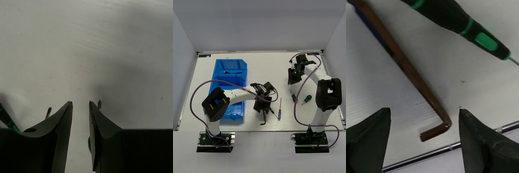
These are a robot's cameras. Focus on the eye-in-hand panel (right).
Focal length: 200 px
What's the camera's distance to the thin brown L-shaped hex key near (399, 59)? About 14.0cm
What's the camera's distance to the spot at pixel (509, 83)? About 19.0cm
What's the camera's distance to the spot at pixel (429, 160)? About 26.3cm
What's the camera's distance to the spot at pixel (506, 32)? About 14.8cm
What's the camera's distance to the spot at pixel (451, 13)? About 11.6cm
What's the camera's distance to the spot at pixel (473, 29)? About 12.6cm
